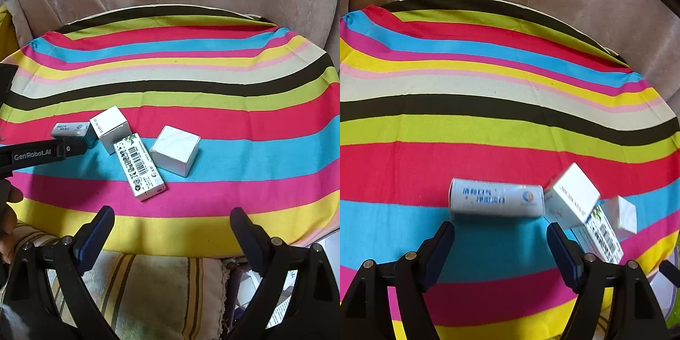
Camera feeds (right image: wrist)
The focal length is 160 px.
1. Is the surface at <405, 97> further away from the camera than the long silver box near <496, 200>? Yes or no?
Yes
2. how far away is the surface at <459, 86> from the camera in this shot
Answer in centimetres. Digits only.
20.8
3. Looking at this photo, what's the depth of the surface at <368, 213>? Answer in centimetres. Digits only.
9.8
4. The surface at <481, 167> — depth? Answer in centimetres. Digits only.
15.6
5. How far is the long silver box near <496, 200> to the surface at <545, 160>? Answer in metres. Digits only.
0.100
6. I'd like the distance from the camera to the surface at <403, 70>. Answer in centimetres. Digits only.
19.8
